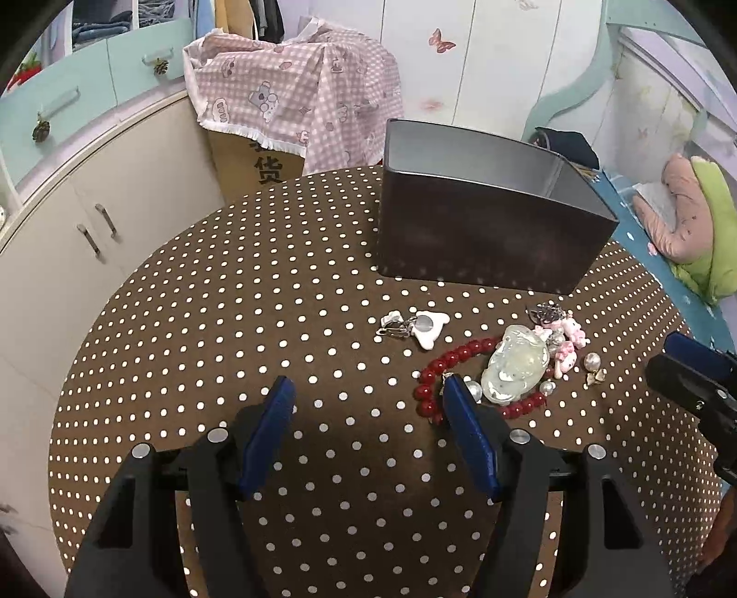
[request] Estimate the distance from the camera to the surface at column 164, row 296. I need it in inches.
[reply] 6.2
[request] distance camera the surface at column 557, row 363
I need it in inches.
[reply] 5.1
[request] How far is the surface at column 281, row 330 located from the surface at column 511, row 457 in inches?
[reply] 4.8
